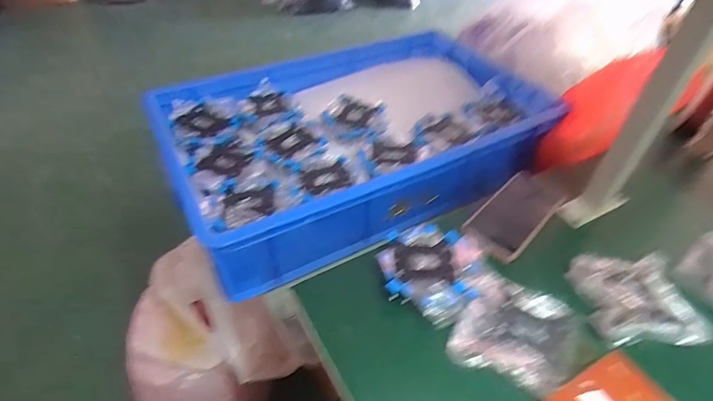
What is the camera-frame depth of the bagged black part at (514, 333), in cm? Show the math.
Opposite edges: (459, 316), (577, 365)
Real span across the line of sight ≈ 14.1 cm
Span in the image = sqrt((577 - 459)^2 + (365 - 316)^2) = 128 px
Focal length ≈ 410 px
Depth = focal length * real span / span in the image = 410 * 14.1 / 128 = 45.2 cm
